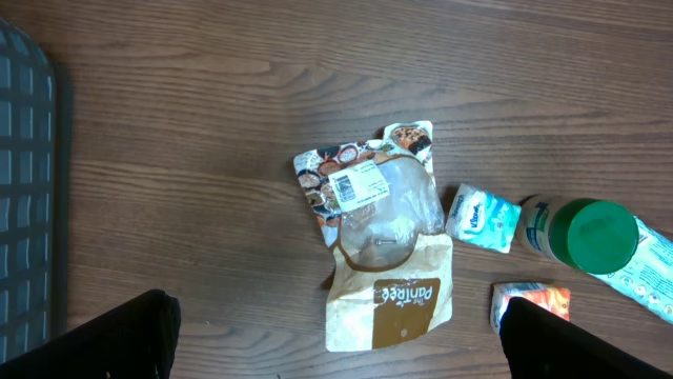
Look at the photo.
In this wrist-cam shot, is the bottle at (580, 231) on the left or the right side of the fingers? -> Right.
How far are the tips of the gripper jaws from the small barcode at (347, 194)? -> About 0.223 meters from the small barcode at (347, 194).
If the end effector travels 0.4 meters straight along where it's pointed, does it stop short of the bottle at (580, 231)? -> No
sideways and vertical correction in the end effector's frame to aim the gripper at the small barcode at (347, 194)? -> It's 0.009 meters right and 0.070 meters down.
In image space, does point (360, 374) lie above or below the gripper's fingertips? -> In the shot, point (360, 374) is below the gripper's fingertips.
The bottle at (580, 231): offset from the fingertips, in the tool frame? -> The gripper should go 0.211 meters right, 0.089 meters down and 0.178 meters forward.
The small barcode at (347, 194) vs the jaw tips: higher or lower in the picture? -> The small barcode at (347, 194) is higher in the picture.
